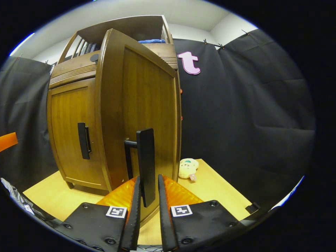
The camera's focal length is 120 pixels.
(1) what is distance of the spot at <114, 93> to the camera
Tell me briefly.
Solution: Somewhere near 108 millimetres.
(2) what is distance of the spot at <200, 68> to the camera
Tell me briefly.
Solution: Somewhere near 902 millimetres.
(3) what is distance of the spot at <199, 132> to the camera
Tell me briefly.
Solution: Somewhere near 901 millimetres.
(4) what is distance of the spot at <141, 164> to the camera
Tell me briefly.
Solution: Somewhere near 108 millimetres.
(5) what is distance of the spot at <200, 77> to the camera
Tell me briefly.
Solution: Somewhere near 897 millimetres.
